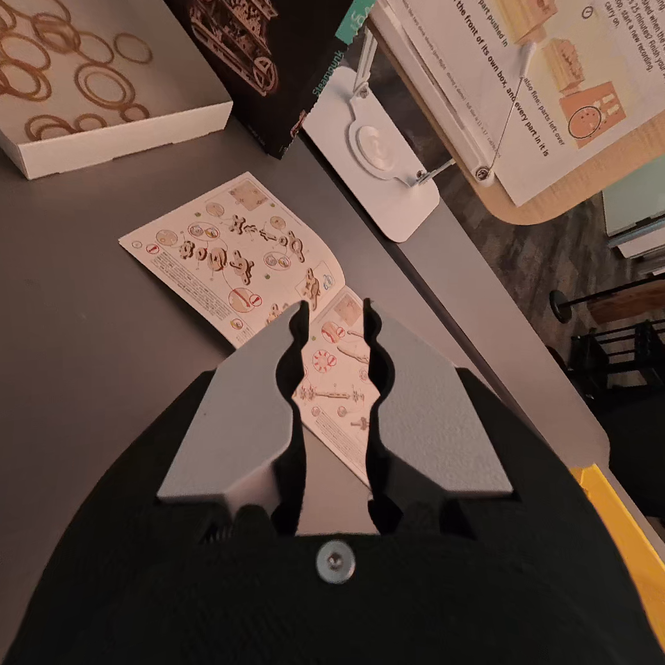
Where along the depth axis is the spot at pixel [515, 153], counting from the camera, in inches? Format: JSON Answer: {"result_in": 11.3}
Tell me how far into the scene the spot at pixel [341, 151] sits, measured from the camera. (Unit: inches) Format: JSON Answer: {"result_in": 15.8}
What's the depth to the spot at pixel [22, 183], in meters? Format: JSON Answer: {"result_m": 0.228}
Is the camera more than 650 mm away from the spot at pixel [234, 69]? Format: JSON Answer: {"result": false}
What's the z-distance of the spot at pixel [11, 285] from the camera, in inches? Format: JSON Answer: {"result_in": 8.3}
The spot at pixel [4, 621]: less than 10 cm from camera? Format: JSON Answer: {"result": false}
